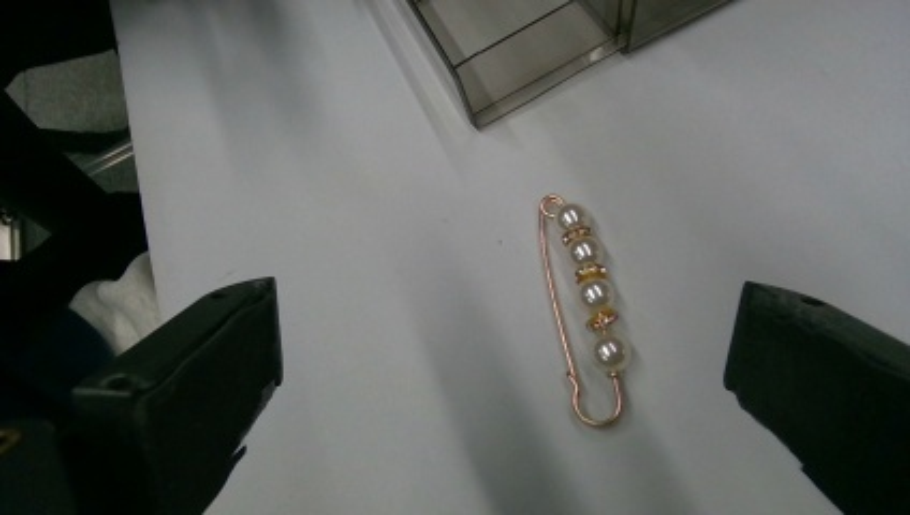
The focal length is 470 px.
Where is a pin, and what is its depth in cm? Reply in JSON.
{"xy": [563, 213], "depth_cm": 15.7}
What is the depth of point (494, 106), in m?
0.179
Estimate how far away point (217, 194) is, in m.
0.197
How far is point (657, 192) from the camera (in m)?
0.154
